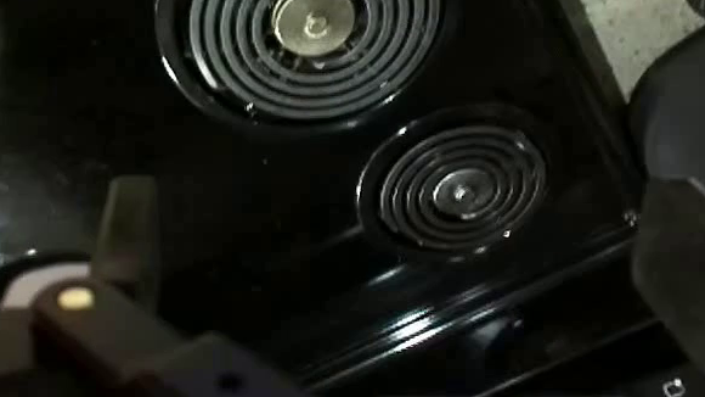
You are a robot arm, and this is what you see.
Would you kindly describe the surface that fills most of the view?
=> It is a glossy black cooktop that reflects the light.
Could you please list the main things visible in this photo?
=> Black stove, coil burners, gripper parts
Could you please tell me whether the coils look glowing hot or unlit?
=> The coils look unlit, with no red glow.
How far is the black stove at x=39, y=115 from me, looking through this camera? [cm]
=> 65.9
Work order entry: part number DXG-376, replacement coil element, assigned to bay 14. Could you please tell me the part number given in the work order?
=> DXG-376
